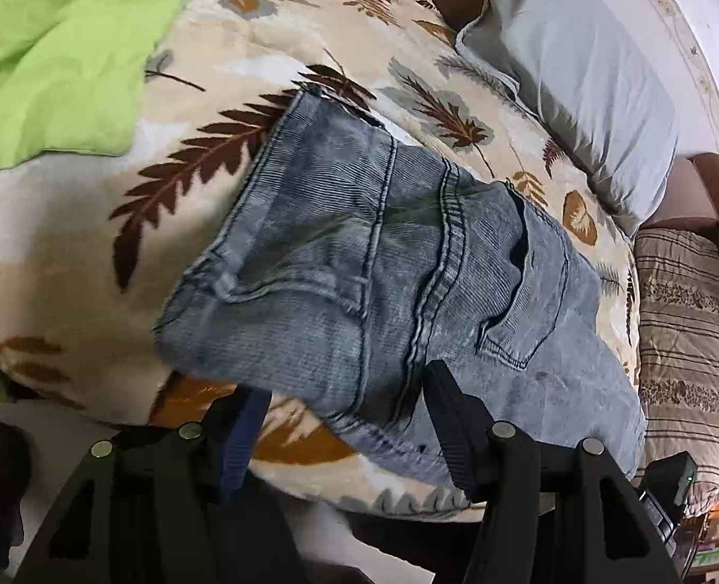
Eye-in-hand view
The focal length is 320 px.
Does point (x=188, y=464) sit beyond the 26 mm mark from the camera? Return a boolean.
true
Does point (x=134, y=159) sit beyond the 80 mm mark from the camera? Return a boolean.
true
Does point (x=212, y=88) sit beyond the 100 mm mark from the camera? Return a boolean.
true
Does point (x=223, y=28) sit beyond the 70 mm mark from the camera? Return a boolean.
true
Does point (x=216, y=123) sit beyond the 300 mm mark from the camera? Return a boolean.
false
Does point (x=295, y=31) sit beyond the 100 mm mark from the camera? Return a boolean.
true
